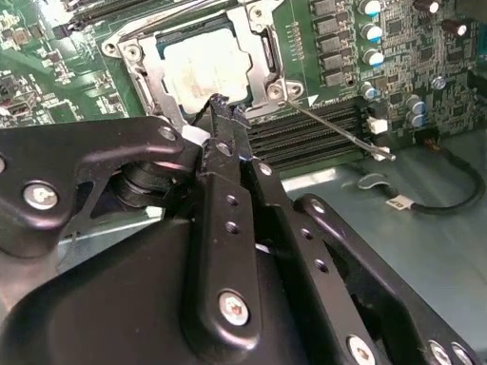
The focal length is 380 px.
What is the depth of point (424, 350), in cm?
7.7
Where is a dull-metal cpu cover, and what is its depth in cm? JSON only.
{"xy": [256, 59], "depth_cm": 20.6}
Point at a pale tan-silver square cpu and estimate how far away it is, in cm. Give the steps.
Pixel: (205, 66)
Edge pixels: (164, 83), (250, 58)
Size in the image = sqrt((250 - 164)**2 + (83 - 58)**2) = 90 px
Actual size ~ 4.9 cm
Depth = focal length * actual size / size in the image = 380 * 4.9 / 90 = 20.7 cm
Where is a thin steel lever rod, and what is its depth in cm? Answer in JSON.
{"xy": [339, 128], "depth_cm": 23.3}
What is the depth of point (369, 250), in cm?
10.6
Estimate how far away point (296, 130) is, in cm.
23.6
